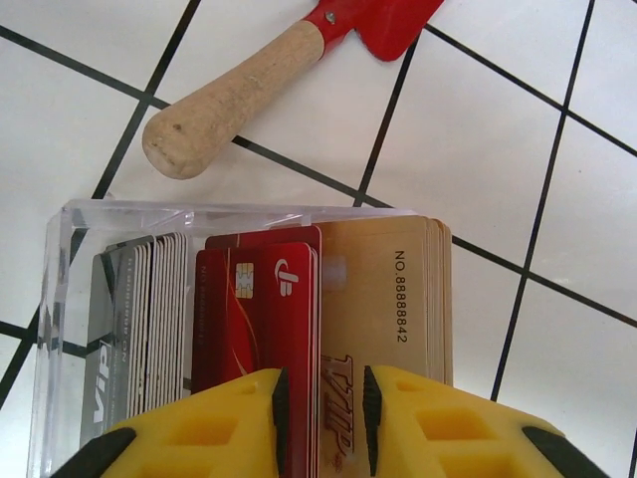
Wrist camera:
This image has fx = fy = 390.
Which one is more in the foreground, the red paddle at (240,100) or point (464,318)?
red paddle at (240,100)
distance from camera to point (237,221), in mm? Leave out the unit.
163
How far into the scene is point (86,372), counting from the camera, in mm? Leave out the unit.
140
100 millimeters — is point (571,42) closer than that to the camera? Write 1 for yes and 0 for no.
0
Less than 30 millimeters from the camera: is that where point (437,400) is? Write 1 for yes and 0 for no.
0
